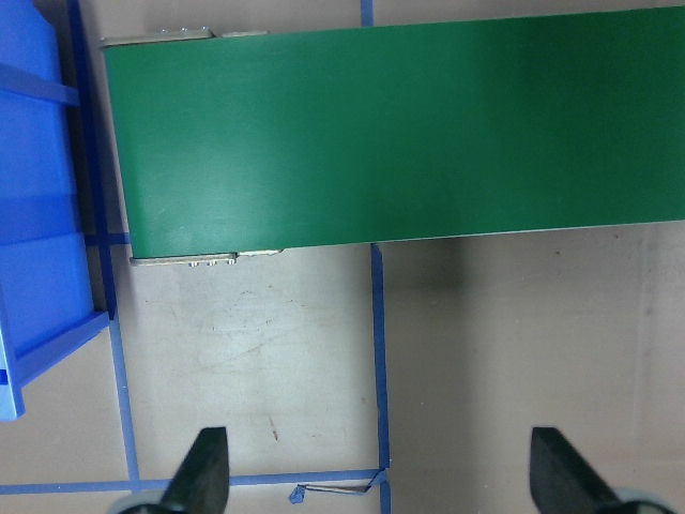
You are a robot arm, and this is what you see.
Prompt: Which sits closer to the camera, the spot at pixel (650,236) or the spot at pixel (163,189), in this frame?
Response: The spot at pixel (163,189) is closer to the camera.

Prompt: How much farther off is the spot at pixel (271,323) than the spot at pixel (196,103)?
Response: 100 mm farther.

Prompt: camera to the spot at pixel (572,28) distance pls
Response: About 344 mm.

Prompt: Report the depth value at the spot at pixel (59,244).
Response: Roughly 393 mm.

